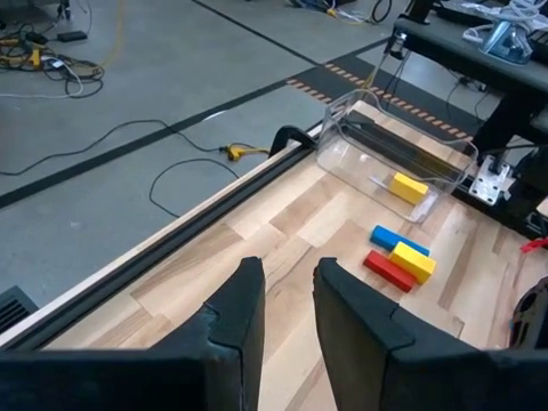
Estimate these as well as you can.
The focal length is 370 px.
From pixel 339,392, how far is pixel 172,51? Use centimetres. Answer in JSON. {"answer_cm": 314}
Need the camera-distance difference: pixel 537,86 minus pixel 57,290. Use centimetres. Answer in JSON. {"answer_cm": -38}
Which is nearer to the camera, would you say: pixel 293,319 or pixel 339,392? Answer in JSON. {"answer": "pixel 339,392"}
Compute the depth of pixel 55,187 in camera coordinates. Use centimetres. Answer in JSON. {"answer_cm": 162}
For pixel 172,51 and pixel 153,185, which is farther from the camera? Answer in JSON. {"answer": "pixel 172,51"}
